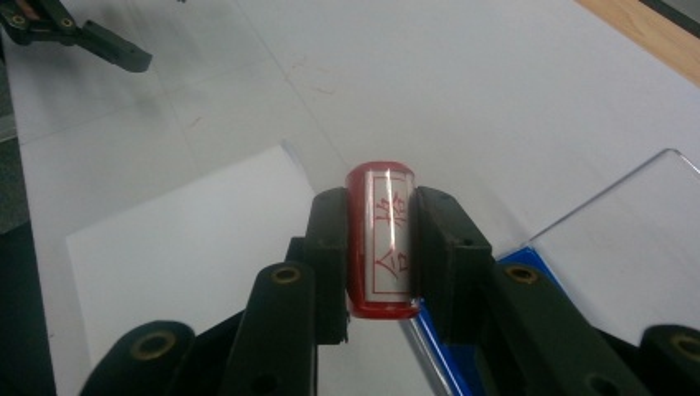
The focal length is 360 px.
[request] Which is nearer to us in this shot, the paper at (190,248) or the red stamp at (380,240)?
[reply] The red stamp
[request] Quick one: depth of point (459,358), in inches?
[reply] Roughly 7.0 in
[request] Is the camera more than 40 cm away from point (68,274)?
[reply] No
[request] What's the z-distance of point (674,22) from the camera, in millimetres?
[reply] Roughly 398 mm
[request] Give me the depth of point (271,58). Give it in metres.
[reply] Roughly 0.306 m
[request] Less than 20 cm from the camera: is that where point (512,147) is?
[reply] No
